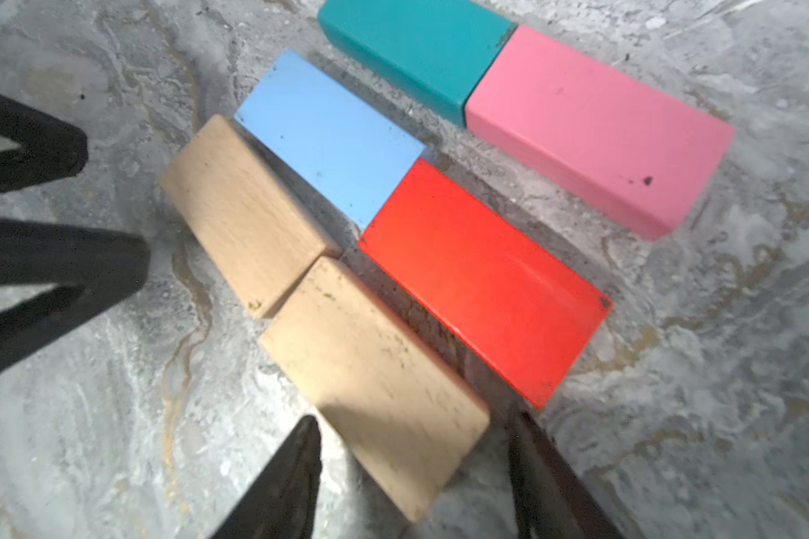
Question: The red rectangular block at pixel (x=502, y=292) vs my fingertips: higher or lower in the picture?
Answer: higher

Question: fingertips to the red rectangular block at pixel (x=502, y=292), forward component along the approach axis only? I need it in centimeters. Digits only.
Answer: 1.0

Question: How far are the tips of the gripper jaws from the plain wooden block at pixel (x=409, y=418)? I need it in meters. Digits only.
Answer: 0.011

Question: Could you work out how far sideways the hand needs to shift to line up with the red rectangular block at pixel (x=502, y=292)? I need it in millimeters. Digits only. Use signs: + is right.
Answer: 19

